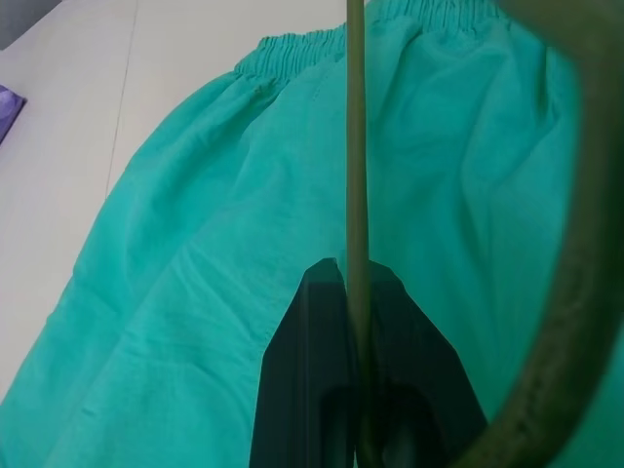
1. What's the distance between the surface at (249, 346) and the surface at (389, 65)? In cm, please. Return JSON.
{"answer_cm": 13.0}
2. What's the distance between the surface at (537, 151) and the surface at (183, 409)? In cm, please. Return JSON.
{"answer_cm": 15.8}
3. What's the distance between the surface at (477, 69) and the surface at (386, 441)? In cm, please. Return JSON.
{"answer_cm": 14.4}
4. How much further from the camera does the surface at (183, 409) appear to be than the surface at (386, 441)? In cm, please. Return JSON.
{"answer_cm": 8.1}
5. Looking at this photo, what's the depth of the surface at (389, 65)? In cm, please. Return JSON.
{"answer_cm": 16.4}
